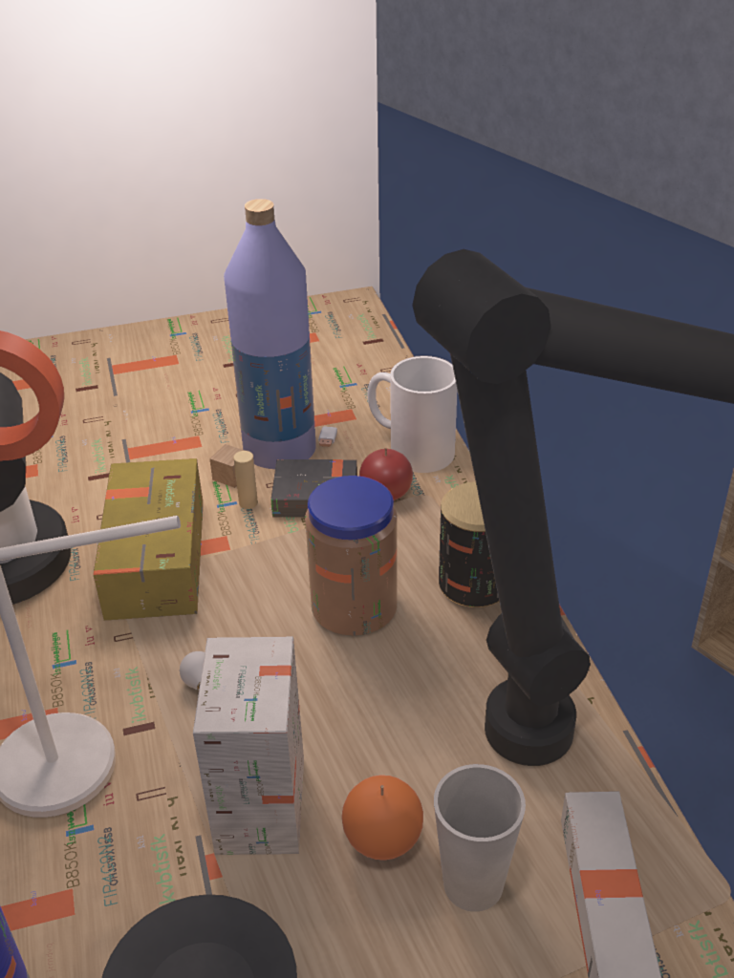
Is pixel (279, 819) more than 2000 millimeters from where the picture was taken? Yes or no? No.
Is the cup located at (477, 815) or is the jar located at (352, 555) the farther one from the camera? jar
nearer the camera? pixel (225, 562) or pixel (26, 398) pixel (225, 562)
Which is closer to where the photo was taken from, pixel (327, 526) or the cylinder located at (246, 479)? pixel (327, 526)
